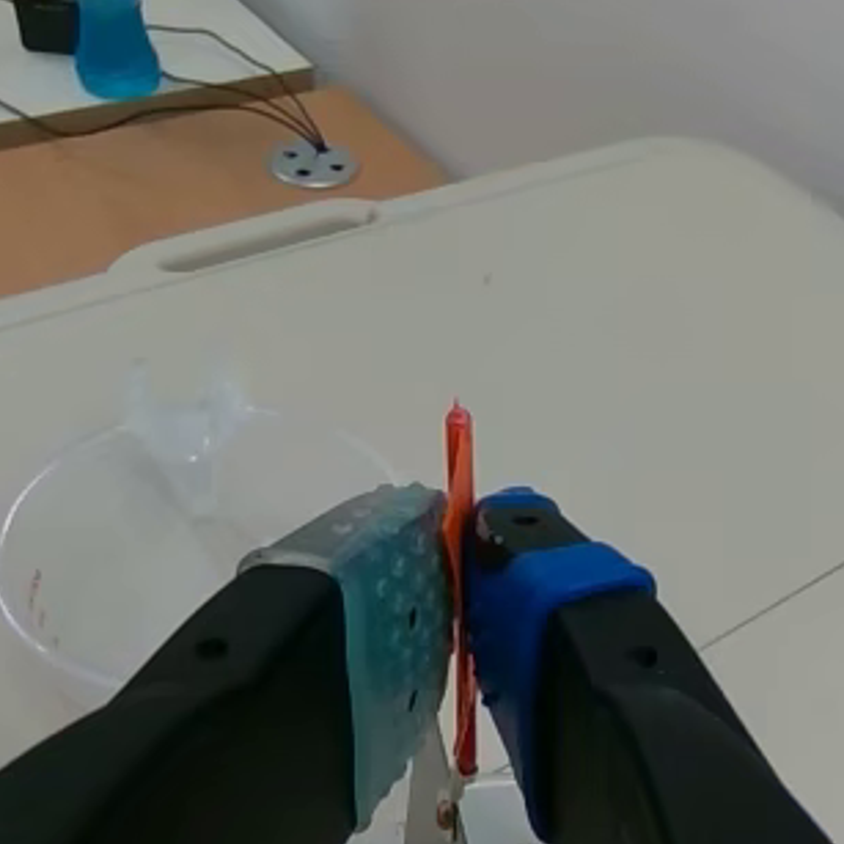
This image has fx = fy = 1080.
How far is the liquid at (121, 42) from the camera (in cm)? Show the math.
Actual span ≈ 5.9 cm
Endpoints: (78, 42), (149, 42)
Span in pixels = 149 − 78 = 71 px
Distance = focal length × actual span ÷ span in pixels = 1080 × 5.9 ÷ 71 = 89.7 cm
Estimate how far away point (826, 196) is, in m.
0.663
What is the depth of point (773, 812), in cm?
7.1
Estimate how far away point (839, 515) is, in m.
0.417
